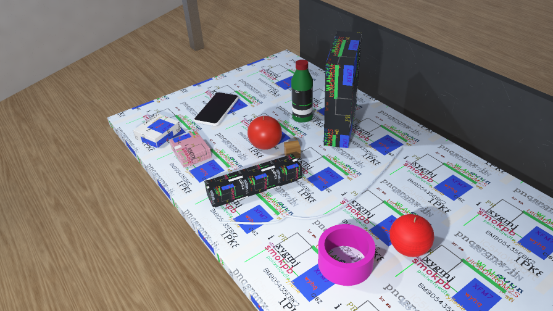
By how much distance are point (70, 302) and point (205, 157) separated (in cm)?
110.6

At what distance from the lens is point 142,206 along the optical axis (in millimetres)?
2160

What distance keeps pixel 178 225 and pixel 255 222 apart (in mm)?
1238

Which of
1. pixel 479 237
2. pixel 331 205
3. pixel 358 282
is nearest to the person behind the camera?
pixel 358 282

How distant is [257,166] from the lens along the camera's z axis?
972 mm

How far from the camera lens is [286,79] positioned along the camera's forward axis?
1329 millimetres

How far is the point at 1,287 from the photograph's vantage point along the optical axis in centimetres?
183.7

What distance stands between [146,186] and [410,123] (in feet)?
4.95

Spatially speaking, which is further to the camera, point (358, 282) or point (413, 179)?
point (413, 179)

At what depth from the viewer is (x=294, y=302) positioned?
0.76 m

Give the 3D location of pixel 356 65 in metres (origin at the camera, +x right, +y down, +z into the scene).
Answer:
(0.176, -0.199, 1.008)

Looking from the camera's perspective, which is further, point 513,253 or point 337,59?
point 337,59

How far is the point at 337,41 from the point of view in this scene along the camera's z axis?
40.40 inches

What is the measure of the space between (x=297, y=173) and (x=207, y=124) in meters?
0.31

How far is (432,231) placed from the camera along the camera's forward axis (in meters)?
0.80

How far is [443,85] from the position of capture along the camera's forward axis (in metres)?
1.10

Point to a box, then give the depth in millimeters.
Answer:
(157, 130), 1112 millimeters

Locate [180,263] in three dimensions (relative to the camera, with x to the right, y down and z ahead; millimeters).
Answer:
(-395, 446, 1889)
